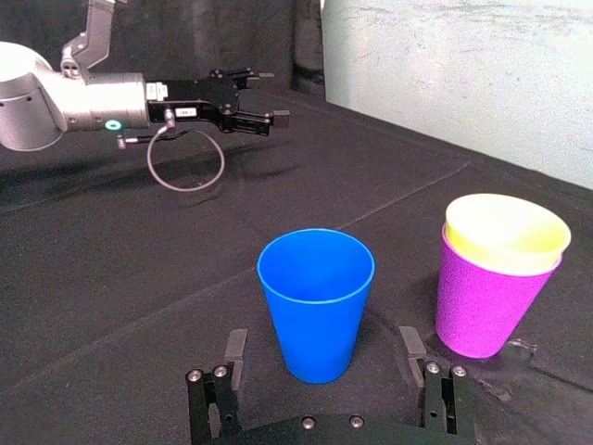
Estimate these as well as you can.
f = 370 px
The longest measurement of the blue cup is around 4 inches.
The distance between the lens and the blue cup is 9 inches.
